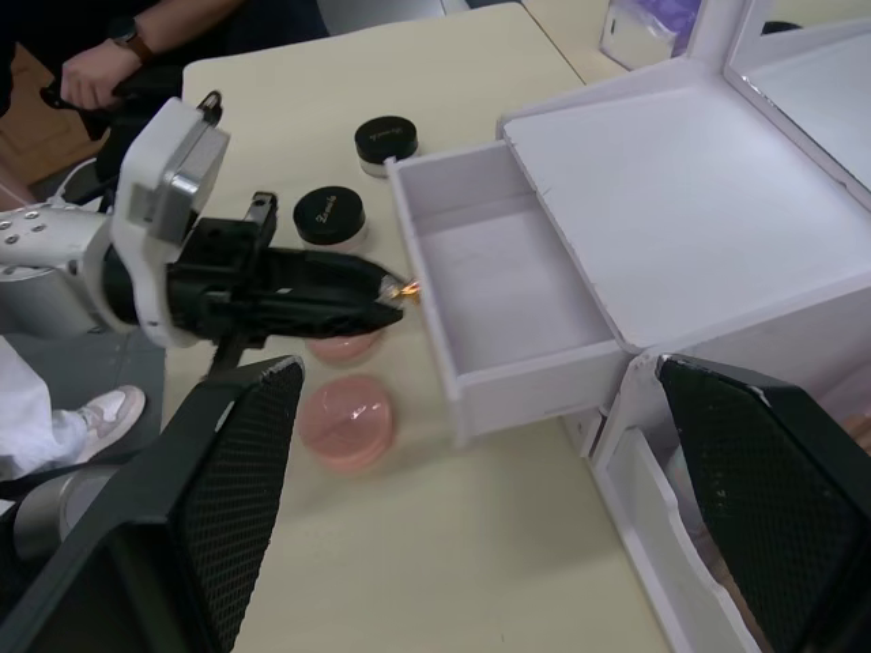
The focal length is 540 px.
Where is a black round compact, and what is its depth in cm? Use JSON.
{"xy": [385, 136], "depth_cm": 44.7}
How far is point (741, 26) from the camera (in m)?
0.272
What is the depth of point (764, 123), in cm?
26.9
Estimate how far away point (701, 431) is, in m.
0.088
